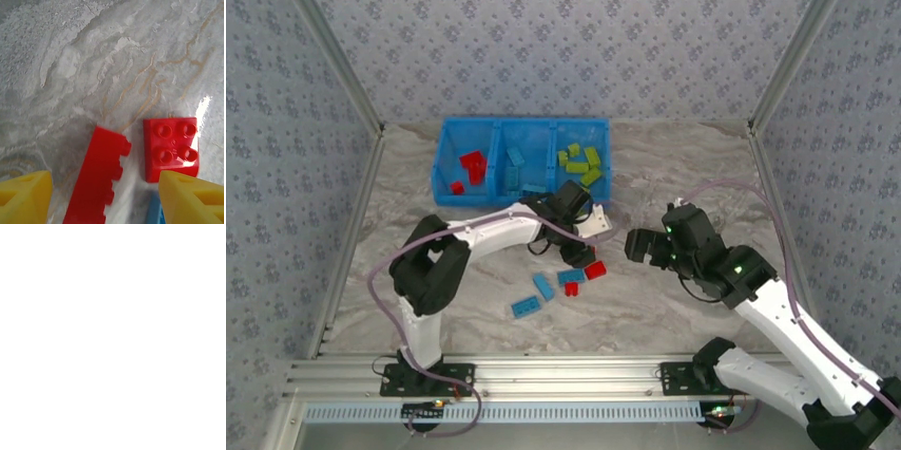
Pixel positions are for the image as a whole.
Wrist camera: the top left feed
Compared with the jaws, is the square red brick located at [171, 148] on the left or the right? Right
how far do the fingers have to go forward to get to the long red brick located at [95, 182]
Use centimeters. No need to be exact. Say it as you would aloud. One centimetre
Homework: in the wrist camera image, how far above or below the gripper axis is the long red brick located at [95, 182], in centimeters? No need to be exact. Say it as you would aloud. Down one centimetre
